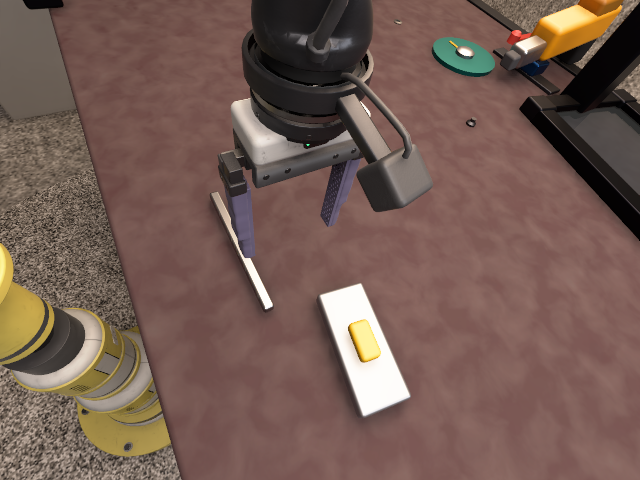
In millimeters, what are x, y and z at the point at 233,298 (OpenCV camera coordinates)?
(-121, 82, 435)

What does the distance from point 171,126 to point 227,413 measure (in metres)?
0.507

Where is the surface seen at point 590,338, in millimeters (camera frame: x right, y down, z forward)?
(417, 152, 480)

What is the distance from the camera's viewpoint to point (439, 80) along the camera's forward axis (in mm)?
809

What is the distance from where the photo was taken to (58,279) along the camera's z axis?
124.5cm

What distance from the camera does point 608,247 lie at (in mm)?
584

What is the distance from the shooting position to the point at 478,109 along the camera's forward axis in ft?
2.508

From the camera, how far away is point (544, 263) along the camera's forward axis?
54.4 cm

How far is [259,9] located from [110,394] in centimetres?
91.3

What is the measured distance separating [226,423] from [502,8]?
3.406m

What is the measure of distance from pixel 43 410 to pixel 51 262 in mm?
566

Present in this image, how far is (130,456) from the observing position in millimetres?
991

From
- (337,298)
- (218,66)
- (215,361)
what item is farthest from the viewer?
(218,66)

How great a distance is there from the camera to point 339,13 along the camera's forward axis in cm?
11.7

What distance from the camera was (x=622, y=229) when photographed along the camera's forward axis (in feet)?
2.017

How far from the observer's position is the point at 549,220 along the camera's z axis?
60.0cm

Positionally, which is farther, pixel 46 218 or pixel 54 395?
pixel 46 218

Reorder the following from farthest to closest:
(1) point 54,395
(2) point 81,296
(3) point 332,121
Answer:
(2) point 81,296 → (1) point 54,395 → (3) point 332,121

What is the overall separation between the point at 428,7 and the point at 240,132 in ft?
3.884

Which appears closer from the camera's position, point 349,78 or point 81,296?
point 349,78

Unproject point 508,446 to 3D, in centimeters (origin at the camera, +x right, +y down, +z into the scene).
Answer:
(23.4, 25.6, 38.6)

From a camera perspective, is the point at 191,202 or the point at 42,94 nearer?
the point at 191,202

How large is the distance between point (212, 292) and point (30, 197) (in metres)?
1.546
